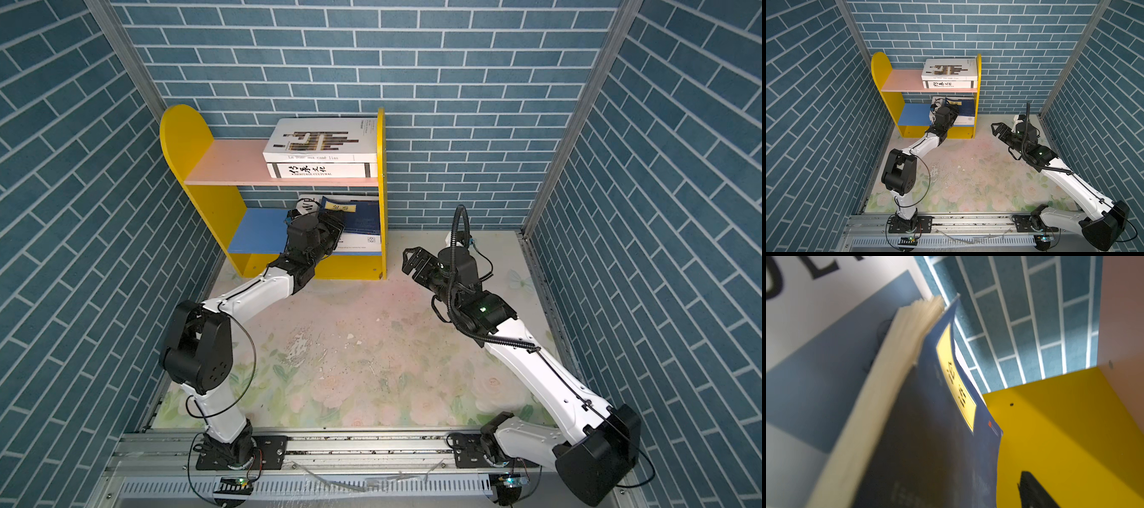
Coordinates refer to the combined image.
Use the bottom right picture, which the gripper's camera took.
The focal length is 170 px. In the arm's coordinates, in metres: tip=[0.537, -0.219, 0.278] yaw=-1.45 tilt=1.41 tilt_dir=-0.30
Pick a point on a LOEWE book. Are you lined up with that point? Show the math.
LOEWE book: at (799, 295)
Going straight down, the gripper lands at: (913, 485)
Gap right in the image ≈ -0.091 m
Gap up in the image ≈ 0.052 m
Image right, in the arm's axes = (cos(yaw), sin(yaw)) = (cos(-1.45), sin(-1.45)) = (0.121, -0.993)
Image up, in the arm's axes = (-sin(yaw), cos(yaw)) = (0.993, 0.121)
Move = gap right · image right + gap up · image up = -0.091 · (0.121, -0.993) + 0.052 · (0.993, 0.121) = (0.041, 0.097) m
New position = tip + move = (0.537, -0.219) + (0.041, 0.097) = (0.578, -0.122) m
Distance to move = √(0.041² + 0.097²) = 0.105 m
Lined up (within 0.02 m)? 0.105 ≥ 0.02, so no
